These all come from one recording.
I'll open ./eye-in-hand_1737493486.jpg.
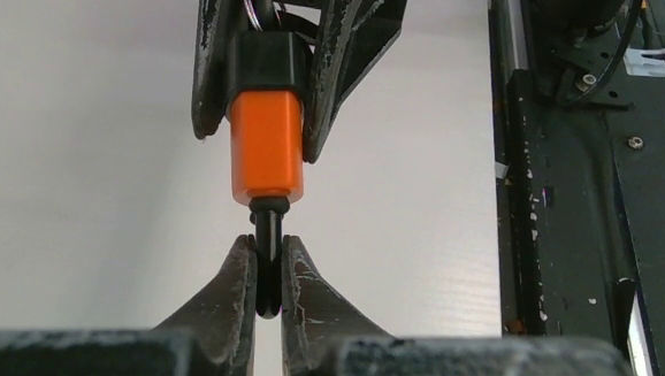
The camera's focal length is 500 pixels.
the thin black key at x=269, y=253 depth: 12 centimetres
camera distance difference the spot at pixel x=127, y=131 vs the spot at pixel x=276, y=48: 22 centimetres
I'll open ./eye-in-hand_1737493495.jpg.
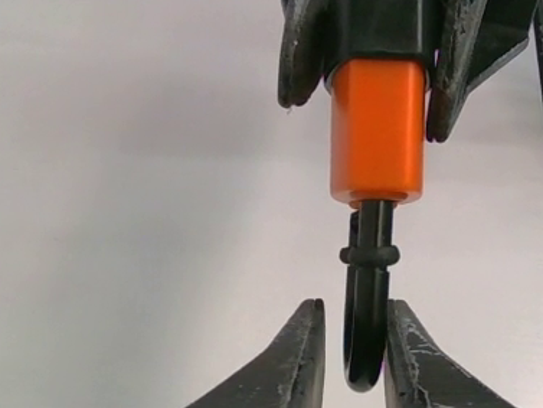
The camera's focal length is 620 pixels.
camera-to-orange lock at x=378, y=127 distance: 12 centimetres
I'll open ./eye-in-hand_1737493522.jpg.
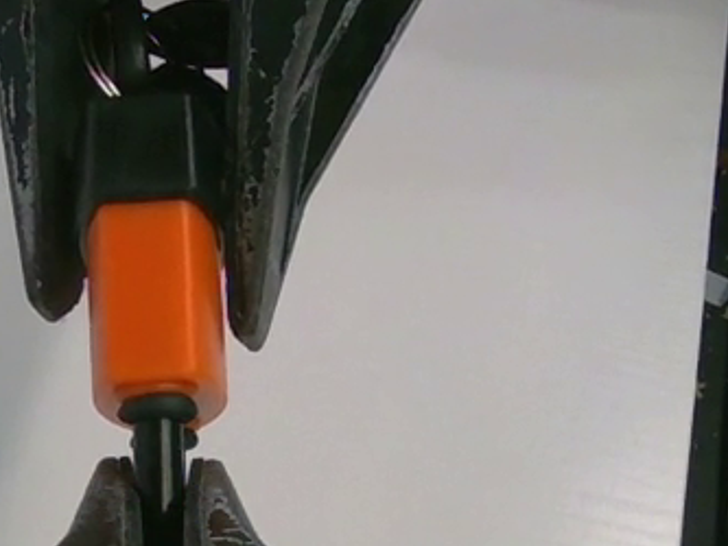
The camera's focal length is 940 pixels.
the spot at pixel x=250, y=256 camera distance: 14 centimetres
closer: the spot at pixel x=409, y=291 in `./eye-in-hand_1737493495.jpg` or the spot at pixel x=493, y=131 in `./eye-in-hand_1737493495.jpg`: the spot at pixel x=409, y=291 in `./eye-in-hand_1737493495.jpg`
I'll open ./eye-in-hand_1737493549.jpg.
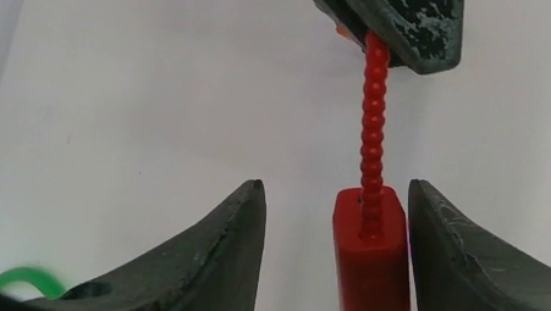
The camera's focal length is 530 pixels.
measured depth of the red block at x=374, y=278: 12 centimetres
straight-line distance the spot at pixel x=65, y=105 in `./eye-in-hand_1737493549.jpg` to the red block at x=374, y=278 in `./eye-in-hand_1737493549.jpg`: 43 centimetres
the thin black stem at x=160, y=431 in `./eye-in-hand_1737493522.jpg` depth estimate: 12 centimetres
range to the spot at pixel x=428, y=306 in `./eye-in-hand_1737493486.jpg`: 31 centimetres
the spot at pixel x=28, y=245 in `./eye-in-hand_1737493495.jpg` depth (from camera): 40 centimetres
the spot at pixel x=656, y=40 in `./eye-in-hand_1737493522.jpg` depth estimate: 41 centimetres
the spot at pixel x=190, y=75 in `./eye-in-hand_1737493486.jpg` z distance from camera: 38 centimetres
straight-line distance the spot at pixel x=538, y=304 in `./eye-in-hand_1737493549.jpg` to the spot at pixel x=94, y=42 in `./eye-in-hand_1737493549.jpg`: 47 centimetres
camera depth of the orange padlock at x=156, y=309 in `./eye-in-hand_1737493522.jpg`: 12 centimetres
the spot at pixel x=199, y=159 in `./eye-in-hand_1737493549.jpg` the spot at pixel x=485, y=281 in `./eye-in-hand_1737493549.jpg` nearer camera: the spot at pixel x=485, y=281 in `./eye-in-hand_1737493549.jpg`
